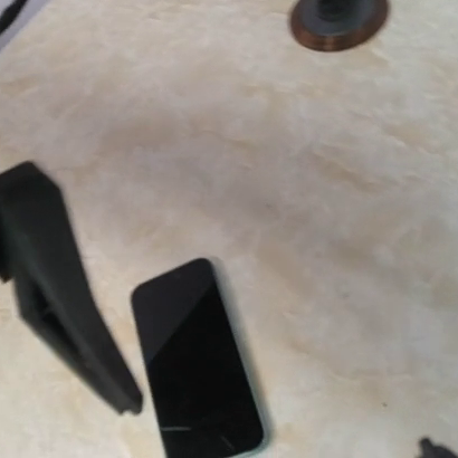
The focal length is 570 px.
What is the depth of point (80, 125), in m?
0.58
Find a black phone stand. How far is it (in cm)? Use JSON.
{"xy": [327, 21], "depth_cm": 48.5}
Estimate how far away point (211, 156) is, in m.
0.48
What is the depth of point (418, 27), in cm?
45.0
